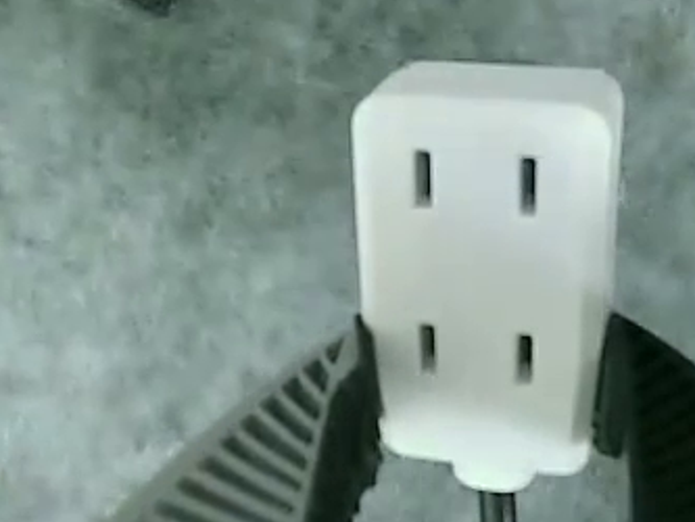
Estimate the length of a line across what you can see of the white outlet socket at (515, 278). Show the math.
Real size ~ 3.1 cm
Edges: (359, 271), (613, 283)
Apparent size = sqrt((613 - 359)**2 + (283 - 271)**2) = 254 px
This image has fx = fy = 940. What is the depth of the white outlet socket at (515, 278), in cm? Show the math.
Depth = focal length * real size / apparent size = 940 * 3.1 / 254 = 11.5 cm
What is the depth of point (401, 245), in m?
0.112
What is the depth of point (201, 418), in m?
0.159
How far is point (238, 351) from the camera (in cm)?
15.3
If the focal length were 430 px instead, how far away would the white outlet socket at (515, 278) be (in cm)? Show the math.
Depth = focal length * real size / apparent size = 430 * 3.1 / 254 = 5.2 cm
